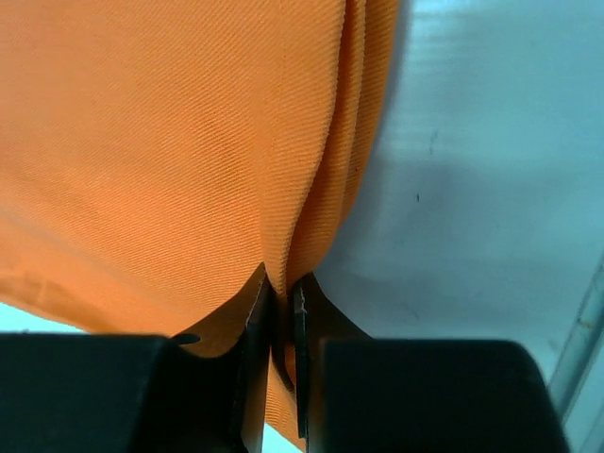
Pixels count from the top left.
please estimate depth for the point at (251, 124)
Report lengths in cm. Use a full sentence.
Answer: Measured from the camera, the point at (251, 124) is 12.7 centimetres away.
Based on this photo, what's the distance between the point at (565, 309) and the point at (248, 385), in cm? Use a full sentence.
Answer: Measured point to point, the point at (565, 309) and the point at (248, 385) are 10.7 centimetres apart.
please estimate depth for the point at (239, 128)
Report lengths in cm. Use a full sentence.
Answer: The range from the camera to the point at (239, 128) is 13.1 centimetres.
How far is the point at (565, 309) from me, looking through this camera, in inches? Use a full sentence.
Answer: The estimated depth of the point at (565, 309) from the camera is 4.8 inches.
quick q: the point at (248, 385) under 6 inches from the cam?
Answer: yes
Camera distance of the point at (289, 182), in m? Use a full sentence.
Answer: Measured from the camera, the point at (289, 182) is 0.119 metres away.
